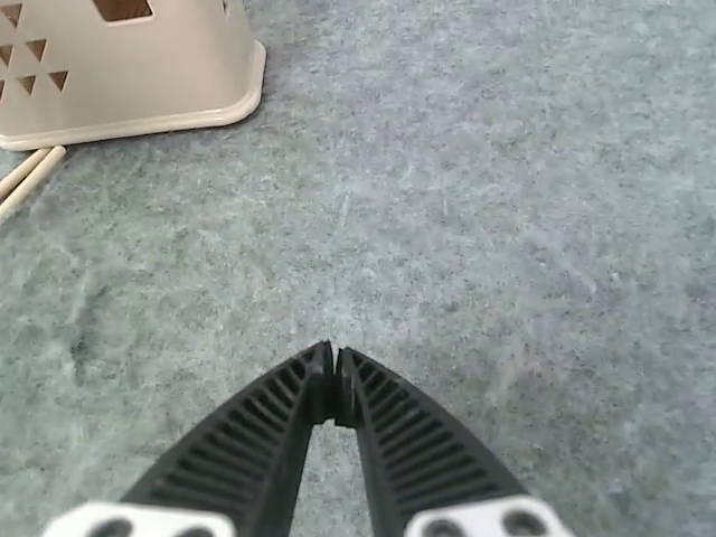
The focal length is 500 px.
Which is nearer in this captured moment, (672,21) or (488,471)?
(488,471)

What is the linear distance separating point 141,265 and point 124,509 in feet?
0.516

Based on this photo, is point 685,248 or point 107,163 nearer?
point 685,248

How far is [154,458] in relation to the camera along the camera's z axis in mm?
175

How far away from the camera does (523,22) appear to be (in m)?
0.257

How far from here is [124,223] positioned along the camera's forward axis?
0.226m

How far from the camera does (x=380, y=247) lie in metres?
0.203

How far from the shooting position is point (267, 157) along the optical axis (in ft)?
0.769

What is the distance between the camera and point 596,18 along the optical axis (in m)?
0.252

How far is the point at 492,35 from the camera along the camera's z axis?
25.5 centimetres

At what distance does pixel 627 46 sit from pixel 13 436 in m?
0.308

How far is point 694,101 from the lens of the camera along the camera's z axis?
21.9 centimetres

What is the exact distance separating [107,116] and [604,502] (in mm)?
265

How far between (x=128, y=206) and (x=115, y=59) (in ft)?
0.213

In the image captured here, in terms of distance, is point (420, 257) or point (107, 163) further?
point (107, 163)

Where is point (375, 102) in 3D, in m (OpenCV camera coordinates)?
(0.003, -0.081, 0.243)

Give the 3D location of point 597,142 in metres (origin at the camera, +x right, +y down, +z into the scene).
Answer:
(0.097, -0.054, 0.215)

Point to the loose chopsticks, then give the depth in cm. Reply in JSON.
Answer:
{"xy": [29, 179], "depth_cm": 24.3}
